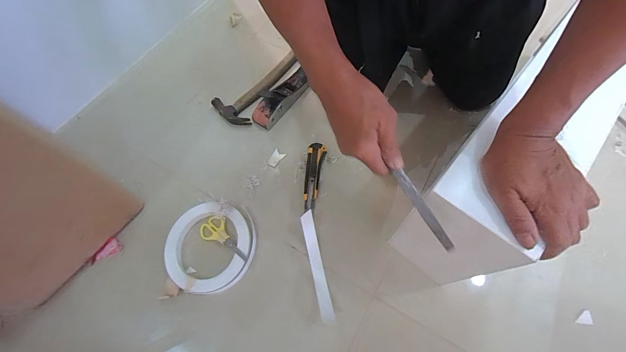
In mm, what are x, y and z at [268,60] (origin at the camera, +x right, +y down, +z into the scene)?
(-133, -346, 852)

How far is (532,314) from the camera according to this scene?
0.50 metres

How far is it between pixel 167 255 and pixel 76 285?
179 millimetres

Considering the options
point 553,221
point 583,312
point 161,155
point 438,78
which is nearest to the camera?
point 553,221

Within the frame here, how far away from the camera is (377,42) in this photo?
1.602 ft

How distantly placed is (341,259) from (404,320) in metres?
0.15

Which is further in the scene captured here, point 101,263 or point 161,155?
point 161,155

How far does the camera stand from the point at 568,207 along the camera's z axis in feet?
0.93

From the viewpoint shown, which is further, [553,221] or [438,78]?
[438,78]

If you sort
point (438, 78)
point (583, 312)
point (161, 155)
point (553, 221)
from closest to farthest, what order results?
point (553, 221)
point (583, 312)
point (161, 155)
point (438, 78)

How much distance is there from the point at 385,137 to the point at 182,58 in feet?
2.36

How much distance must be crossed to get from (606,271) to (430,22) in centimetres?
55.5

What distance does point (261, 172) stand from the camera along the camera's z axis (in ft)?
2.03

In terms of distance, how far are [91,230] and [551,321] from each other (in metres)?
0.85

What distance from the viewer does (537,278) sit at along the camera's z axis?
0.52m

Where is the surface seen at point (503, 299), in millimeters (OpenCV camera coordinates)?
(346, 224, 513)

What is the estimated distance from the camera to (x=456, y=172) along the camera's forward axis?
0.33 meters

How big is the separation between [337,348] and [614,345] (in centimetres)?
45.6

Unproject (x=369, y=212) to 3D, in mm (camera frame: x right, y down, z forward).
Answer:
(117, 76, 585)

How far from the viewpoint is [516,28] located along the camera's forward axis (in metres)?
0.48

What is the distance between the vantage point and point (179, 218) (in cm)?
56.4

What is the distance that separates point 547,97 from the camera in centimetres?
27.6
